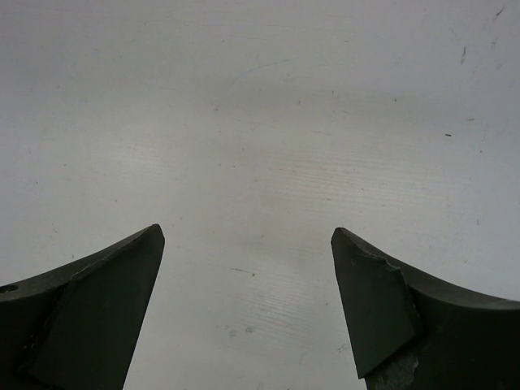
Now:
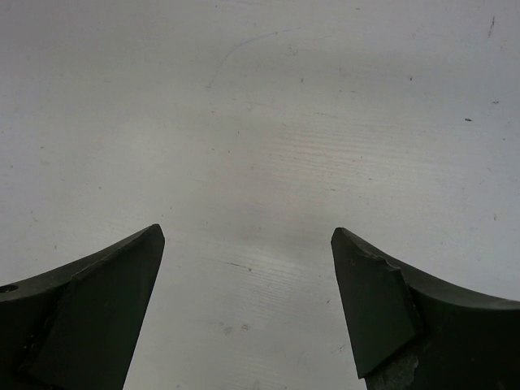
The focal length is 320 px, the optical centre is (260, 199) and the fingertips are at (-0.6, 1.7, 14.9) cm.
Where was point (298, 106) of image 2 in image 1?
[296, 125]
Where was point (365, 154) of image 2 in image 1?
[357, 167]
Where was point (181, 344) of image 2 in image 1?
[187, 346]
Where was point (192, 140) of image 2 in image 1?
[200, 156]
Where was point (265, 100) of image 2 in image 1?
[266, 120]
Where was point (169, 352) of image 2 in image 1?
[175, 354]
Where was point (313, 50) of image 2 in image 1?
[308, 77]
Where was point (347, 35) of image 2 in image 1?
[338, 63]
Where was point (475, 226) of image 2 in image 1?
[460, 230]
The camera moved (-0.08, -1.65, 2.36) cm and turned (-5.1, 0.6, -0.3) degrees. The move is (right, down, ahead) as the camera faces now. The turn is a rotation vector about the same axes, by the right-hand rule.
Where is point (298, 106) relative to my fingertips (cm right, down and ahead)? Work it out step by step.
Match in image 1: (296, 125)
Lens distortion: small
With the camera's turn undone = (296, 125) rotated by (5.1, -0.6, 0.3) degrees = (294, 95)
Disparity in y = 95 - 106 = -11 px
Pixels from centre = 95 - 199 = -104 px
Depth = (focal length * move down - pixels from centre * move ahead) / disparity = (320 * (-1.65) - (-104) * 2.36) / (-11) = (-528 - (-245.44)) / (-11) = -282.56 / (-11) = 25.7 cm
Right of the camera = (x - centre x) * depth / focal length = (298 - 260) * 25.7 / 320 = 3.1 cm
Down from the camera = (y - centre y) * depth / focal length = (106 - 199) * 25.7 / 320 = -7.5 cm
Offset = (right, down, depth) - fingertips = (3.1, -7.5, 25.7) - (-0.6, 1.7, 14.9) = (3.7, -9.2, 10.8) cm
If I closed now, would that point be between the fingertips? no
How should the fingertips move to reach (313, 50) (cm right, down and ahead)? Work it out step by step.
Match in image 1: (308, 77)
Lens distortion: small
With the camera's turn undone = (308, 77) rotated by (5.1, -0.6, 0.3) degrees = (307, 44)
Disparity in x = 307 - 313 = -6 px, too small to triangulate
Depth ≈ 25.1 cm
Right of the camera = (x - centre x) * depth / focal length = (313 - 260) * 25.1 / 320 = 4.2 cm
Down from the camera = (y - centre y) * depth / focal length = (50 - 199) * 25.1 / 320 = -11.7 cm
Offset = (right, down, depth) - fingertips = (4.2, -11.7, 25.1) - (-0.6, 1.7, 14.9) = (4.8, -13.4, 10.2) cm
If I closed now, would that point be between the fingertips? no
